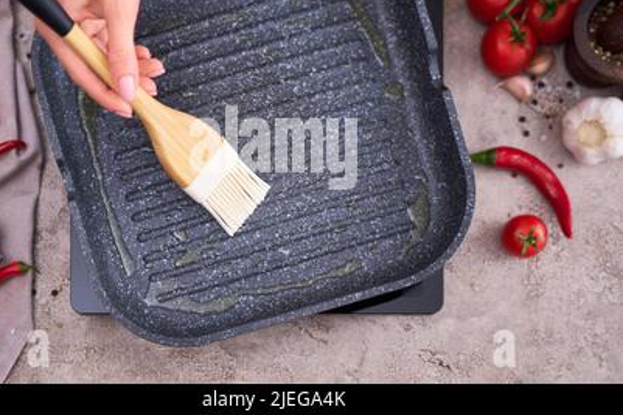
Query: Give me the width of the red chili pepper at (535, 176), please. Use centimeters.
Result: 1.5
Query: The brush wooden handle at (156, 117) is how far from the small red tomato at (552, 13), in centimeters?
Result: 29.0
Query: The brush wooden handle at (156, 117) — depth, in centimeters?
Result: 79.9
Query: From the camera, how far is the red chili pepper at (535, 176), in centimeters?
Result: 90.0
